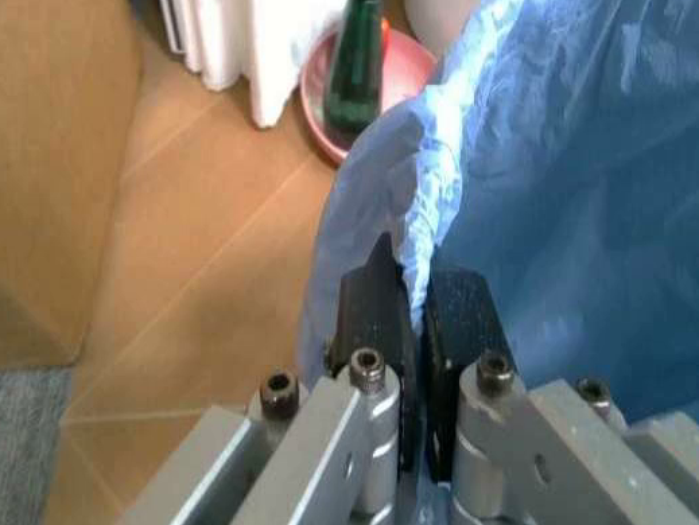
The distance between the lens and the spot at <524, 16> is 141 mm.
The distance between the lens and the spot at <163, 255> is 496 mm.
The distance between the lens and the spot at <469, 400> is 84 mm.
